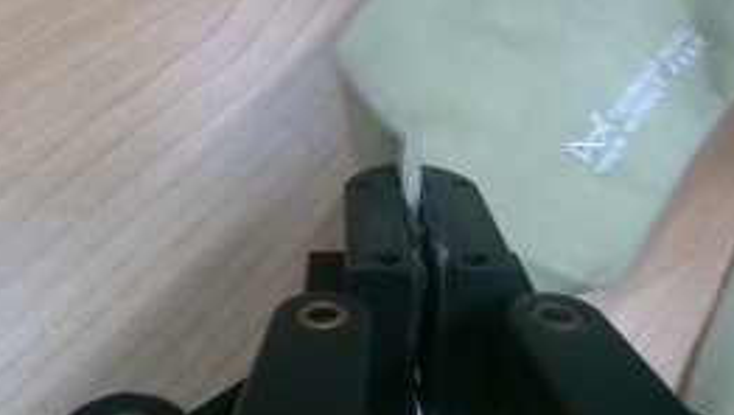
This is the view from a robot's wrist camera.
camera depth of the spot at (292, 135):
0.16 metres.
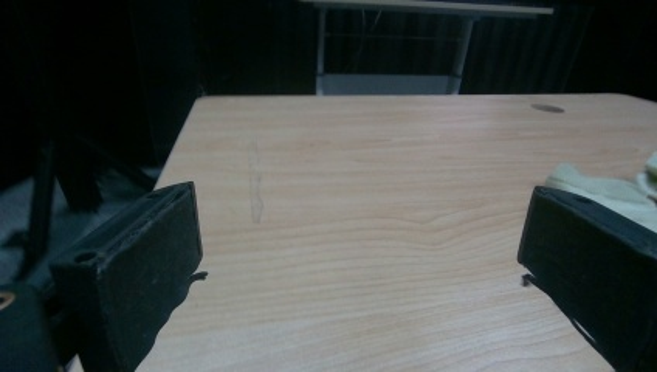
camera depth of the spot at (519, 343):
0.16 metres.
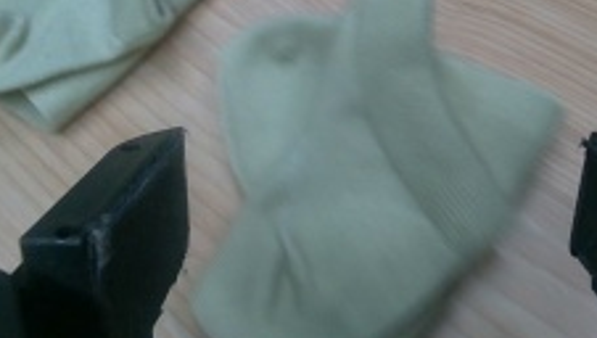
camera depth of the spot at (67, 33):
0.17 metres.
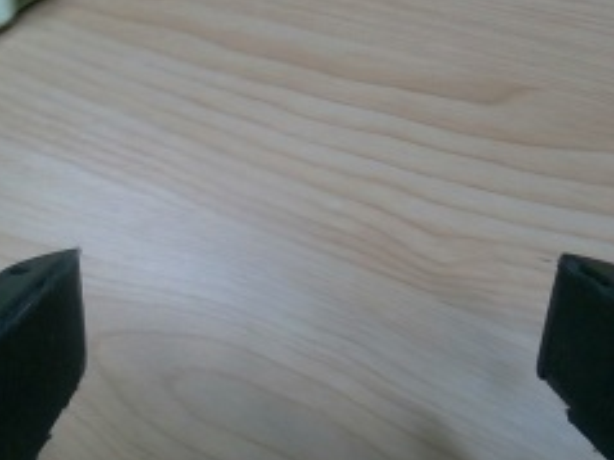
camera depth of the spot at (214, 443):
0.12 metres.
